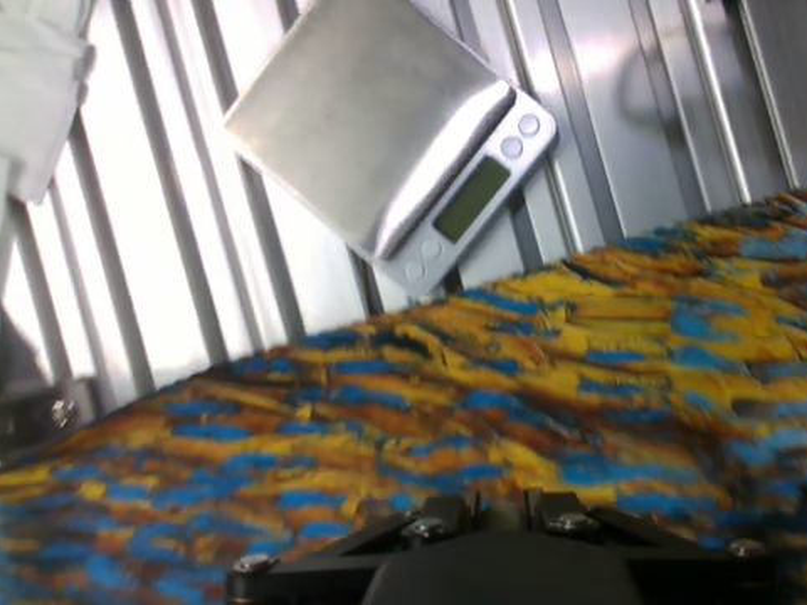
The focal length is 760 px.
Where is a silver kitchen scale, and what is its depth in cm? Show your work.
Location: (377, 118)
Edge pixels: (279, 47), (494, 214)
Apparent size = √((494 − 279)² + (214 − 47)²) = 272 px
Real size ≈ 12.4 cm
Distance = focal length × real size ÷ apparent size = 760 × 12.4 ÷ 272 = 34.6 cm
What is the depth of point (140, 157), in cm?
36.9
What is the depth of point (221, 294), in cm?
36.6
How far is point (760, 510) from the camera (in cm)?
34.5
